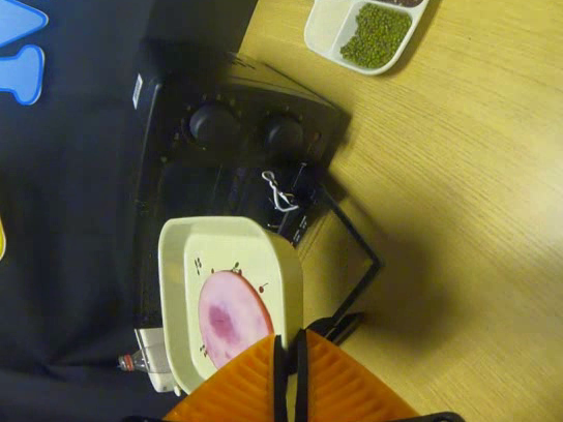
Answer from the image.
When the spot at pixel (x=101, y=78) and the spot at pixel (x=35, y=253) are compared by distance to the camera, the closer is the spot at pixel (x=101, y=78).
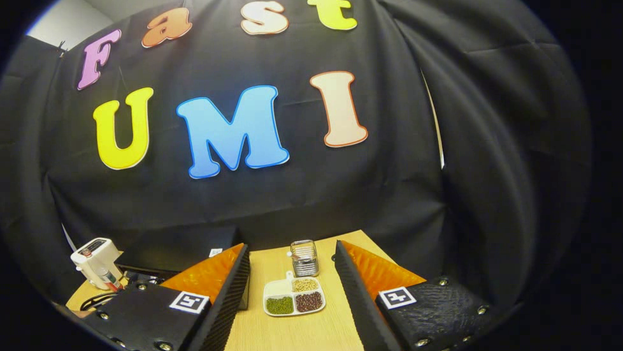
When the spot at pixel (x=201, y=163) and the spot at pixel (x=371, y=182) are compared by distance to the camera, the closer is the spot at pixel (x=201, y=163).
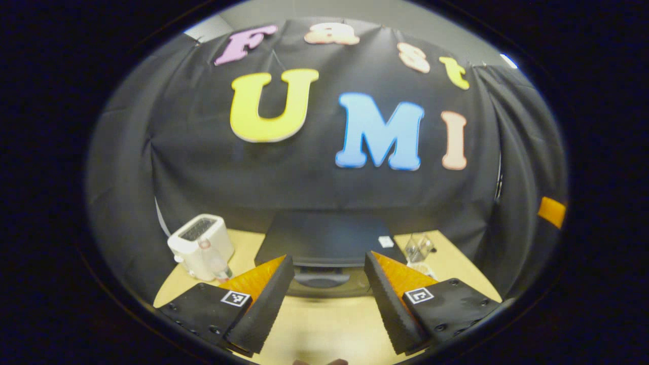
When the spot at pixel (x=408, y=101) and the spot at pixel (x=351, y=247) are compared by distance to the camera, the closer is the spot at pixel (x=351, y=247).
